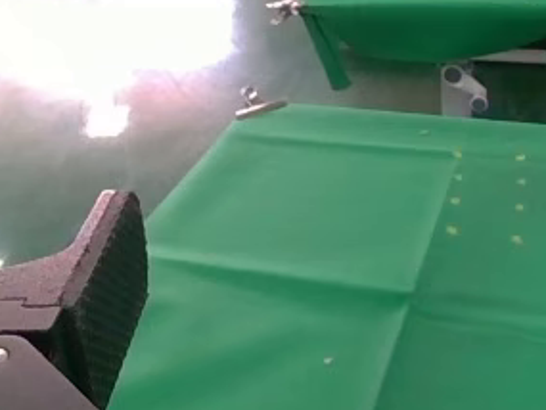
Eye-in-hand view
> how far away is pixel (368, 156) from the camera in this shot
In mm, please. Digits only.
993
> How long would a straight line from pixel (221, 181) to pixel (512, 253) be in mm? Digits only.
341
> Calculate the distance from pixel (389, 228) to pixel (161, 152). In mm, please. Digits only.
1423
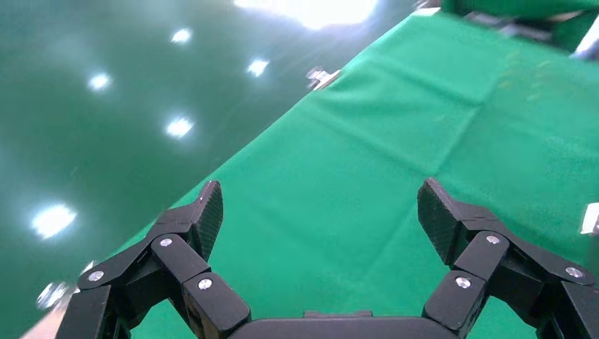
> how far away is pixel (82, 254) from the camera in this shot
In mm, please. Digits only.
449
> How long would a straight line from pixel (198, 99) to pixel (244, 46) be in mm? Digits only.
209
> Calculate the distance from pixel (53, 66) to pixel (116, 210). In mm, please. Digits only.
423
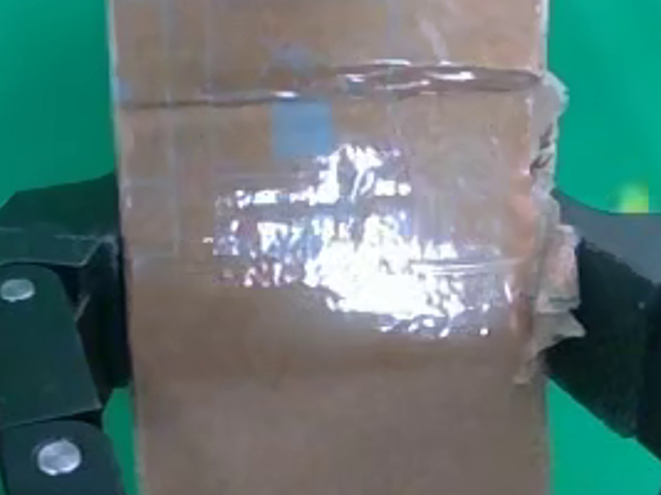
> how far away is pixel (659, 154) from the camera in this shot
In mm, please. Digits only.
432
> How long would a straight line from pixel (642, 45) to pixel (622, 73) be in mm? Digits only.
13
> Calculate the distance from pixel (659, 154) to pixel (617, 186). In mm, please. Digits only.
21
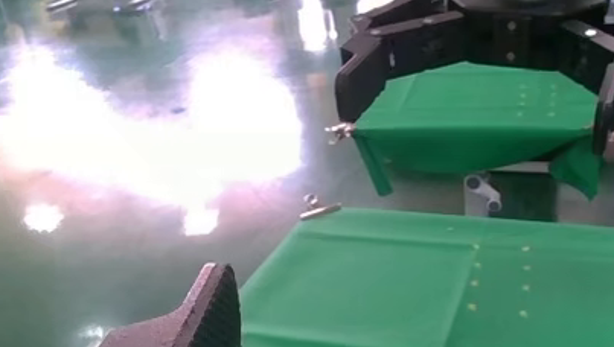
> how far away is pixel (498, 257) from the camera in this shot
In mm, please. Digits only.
933
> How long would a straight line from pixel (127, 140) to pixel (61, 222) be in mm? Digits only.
694
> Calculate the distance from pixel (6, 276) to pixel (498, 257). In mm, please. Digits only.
1785
